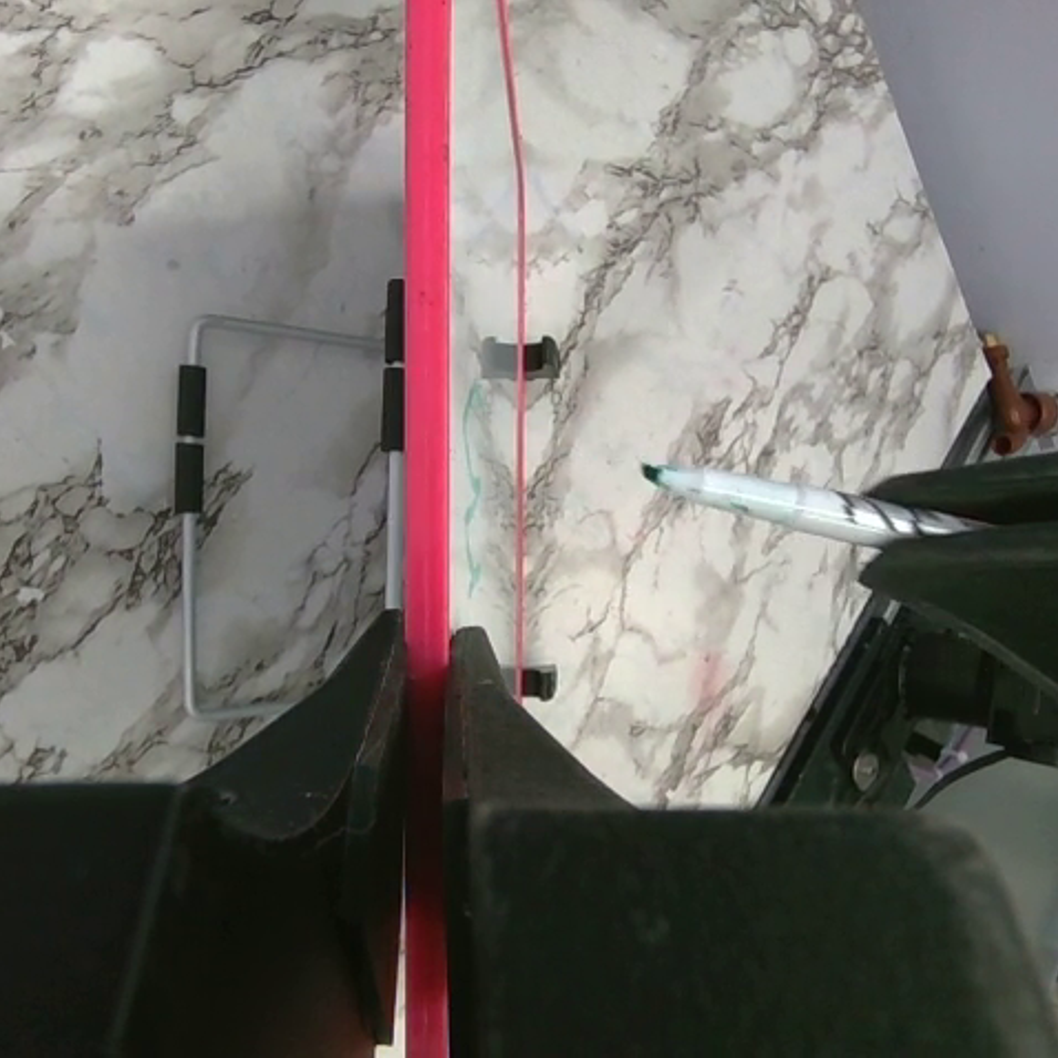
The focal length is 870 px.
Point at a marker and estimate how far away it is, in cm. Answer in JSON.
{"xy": [826, 514], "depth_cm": 17.5}
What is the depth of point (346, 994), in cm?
6.6
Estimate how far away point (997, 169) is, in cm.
64.3
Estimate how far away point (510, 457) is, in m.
0.42
